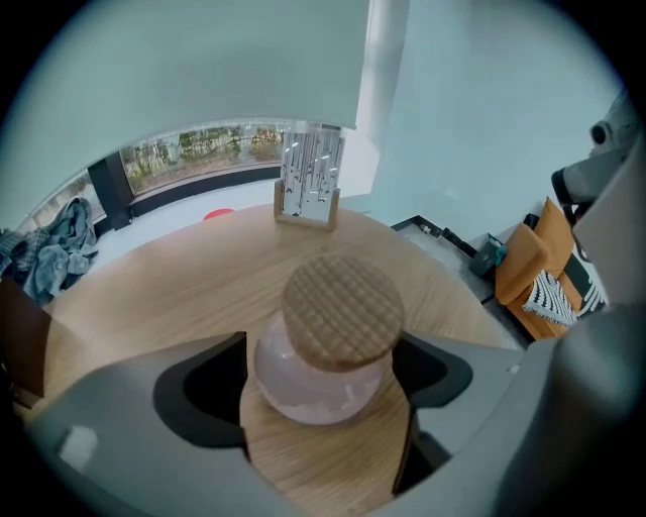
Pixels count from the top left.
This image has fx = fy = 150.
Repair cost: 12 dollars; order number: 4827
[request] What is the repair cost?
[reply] The repair cost is 12 dollars.
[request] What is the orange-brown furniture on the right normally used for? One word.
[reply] Sitting
[request] Work out how far the card stand at (308, 187) is from the camera's viewpoint.
[reply] 221 millimeters
[request] Is point (185, 210) farther from the camera than point (244, 186), or is it the other way around?
[reply] point (244, 186)
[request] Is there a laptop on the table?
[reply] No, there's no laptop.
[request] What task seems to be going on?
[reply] Handling a round wooden-topped container
